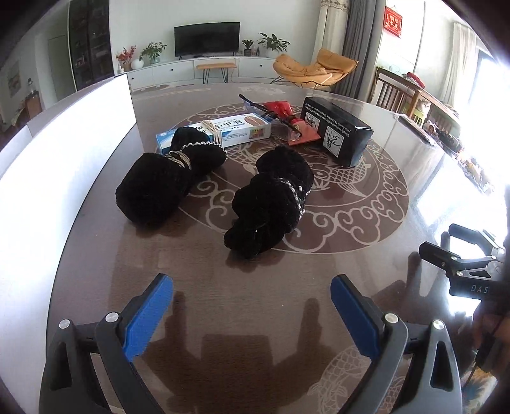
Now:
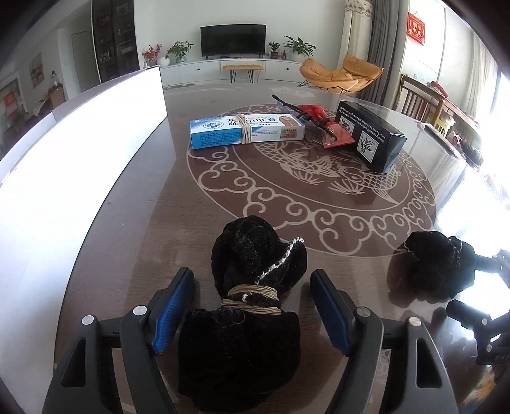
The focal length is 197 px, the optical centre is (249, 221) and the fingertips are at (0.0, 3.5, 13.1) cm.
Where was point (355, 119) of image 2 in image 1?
[320, 115]
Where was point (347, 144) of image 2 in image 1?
[313, 140]
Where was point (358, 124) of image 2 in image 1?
[323, 120]
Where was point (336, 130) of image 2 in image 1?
[301, 127]
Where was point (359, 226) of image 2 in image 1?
[323, 223]
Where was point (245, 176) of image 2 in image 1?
[208, 180]
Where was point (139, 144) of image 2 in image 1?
[109, 153]
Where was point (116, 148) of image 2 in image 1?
[88, 159]
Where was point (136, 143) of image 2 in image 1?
[107, 153]
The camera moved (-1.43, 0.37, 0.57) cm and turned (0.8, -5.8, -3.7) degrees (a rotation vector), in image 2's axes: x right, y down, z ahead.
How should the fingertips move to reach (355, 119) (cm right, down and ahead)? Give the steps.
Match in image 1: (320, 115)
Lens distortion: too large to triangulate
Depth ~ 20.0 cm
Right of the camera ~ 13.5 cm
Down from the camera ~ -13.0 cm
Offset = (right, down, depth) - fingertips = (13.5, -13.0, 20.0) - (0.0, 3.5, 13.1) = (13.5, -16.5, 6.9) cm
Between the fingers? no
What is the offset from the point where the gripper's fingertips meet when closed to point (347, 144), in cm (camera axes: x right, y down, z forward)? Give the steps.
Match in image 1: (313, 140)
Lens distortion: too large to triangulate
Depth ~ 21.7 cm
Right of the camera ~ 12.6 cm
Down from the camera ~ -10.0 cm
Offset = (right, down, depth) - fingertips = (12.6, -10.0, 21.7) - (0.0, 3.5, 13.1) = (12.6, -13.5, 8.6) cm
Between the fingers? no
